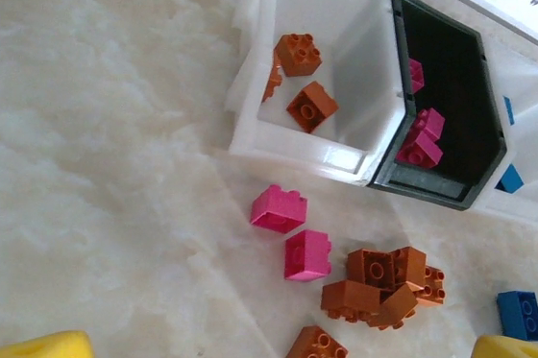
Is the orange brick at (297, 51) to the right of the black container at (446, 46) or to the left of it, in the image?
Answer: left
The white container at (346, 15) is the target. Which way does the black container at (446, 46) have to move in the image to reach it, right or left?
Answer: left
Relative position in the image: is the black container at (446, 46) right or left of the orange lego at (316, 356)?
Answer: right
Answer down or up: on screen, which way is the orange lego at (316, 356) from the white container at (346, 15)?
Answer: down
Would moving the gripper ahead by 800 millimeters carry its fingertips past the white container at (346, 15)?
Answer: yes
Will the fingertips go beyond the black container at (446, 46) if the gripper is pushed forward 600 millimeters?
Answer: yes
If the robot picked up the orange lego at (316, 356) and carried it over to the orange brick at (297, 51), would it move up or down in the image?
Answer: up
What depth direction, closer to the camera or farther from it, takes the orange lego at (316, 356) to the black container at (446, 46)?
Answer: farther
